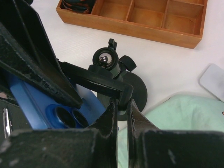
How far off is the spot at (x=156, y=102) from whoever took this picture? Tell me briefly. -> Looks like 332 mm.
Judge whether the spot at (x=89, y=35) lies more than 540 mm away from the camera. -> no
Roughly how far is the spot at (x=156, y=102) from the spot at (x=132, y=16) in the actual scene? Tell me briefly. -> I'd say 234 mm.
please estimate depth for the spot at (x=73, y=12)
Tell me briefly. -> Looks like 365 mm.
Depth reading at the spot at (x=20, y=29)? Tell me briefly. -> It's roughly 93 mm from the lens.
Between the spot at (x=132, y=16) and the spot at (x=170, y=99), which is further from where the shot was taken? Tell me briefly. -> It's the spot at (x=132, y=16).
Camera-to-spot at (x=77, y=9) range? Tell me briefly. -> Approximately 363 mm.
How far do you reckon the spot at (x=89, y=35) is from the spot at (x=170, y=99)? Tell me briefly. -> I get 256 mm.
